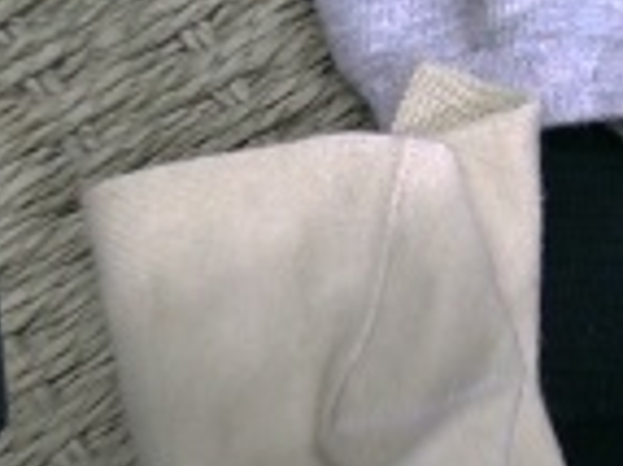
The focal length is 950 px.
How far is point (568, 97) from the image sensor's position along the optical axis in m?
0.14

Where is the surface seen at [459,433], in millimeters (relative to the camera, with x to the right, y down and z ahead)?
(19, 26, 121)

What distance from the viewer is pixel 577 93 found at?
0.453ft

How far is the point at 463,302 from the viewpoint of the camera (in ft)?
0.40

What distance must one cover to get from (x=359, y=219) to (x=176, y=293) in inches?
1.10

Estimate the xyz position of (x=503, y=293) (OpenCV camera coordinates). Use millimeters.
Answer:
(25, 8, 125)

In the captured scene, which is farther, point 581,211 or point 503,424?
point 581,211

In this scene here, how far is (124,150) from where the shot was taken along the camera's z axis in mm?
156

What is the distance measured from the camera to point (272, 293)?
12.4cm

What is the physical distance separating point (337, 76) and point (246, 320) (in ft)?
0.17

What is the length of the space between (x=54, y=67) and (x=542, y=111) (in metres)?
0.08

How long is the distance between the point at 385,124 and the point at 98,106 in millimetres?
47

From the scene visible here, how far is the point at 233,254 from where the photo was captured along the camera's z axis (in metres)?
0.13

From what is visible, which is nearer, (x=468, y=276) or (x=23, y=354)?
(x=468, y=276)

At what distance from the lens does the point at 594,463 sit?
14.8cm

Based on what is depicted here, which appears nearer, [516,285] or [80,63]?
[516,285]

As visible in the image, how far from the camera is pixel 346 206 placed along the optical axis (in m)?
0.12

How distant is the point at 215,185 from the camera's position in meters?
0.13

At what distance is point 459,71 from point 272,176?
0.03 meters

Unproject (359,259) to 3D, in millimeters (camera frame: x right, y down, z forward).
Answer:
(6, 3, 122)

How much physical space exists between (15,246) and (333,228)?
60 millimetres
